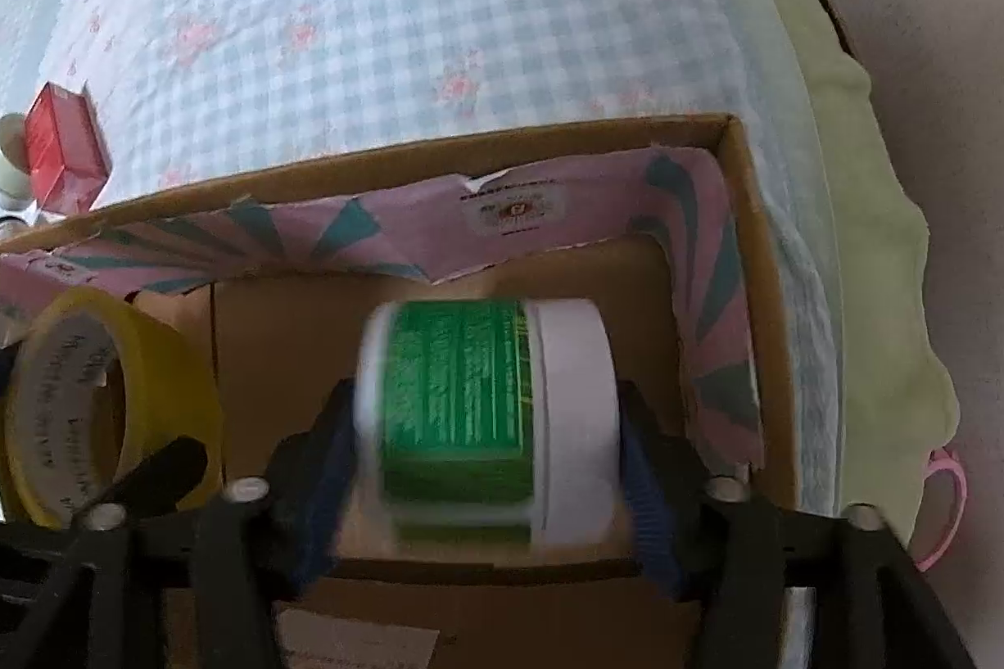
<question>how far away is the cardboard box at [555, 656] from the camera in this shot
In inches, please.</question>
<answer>The depth is 4.8 inches.</answer>
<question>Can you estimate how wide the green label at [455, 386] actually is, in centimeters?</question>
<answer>Close to 3.0 centimeters.</answer>
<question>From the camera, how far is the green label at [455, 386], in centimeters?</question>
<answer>Around 10.0 centimeters.</answer>
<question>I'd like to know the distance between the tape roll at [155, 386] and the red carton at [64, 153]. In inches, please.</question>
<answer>Around 8.6 inches.</answer>
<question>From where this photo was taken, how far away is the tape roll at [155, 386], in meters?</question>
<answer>0.125 meters.</answer>
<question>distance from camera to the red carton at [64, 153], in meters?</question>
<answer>It's roughly 0.227 meters from the lens.</answer>
